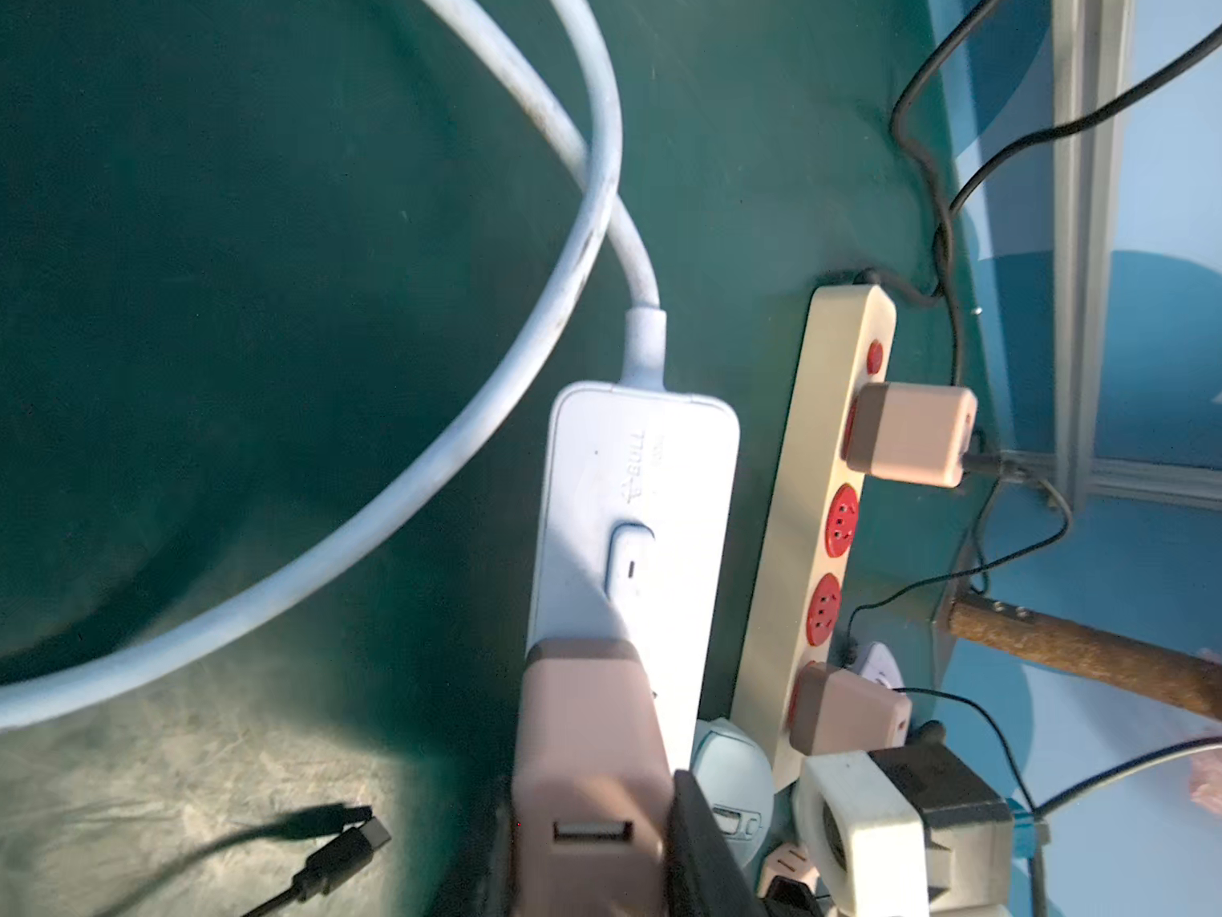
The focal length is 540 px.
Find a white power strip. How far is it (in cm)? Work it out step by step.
Location: (643, 450)
Opposite edges: (536, 560), (716, 586)
Span in pixels = √((716 − 536)² + (586 − 560)²) = 182 px
Real span ≈ 3.6 cm
Distance = focal length × real span ÷ span in pixels = 540 × 3.6 ÷ 182 = 10.7 cm
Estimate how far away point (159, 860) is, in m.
0.11
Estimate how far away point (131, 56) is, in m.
0.09
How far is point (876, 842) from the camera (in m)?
0.14
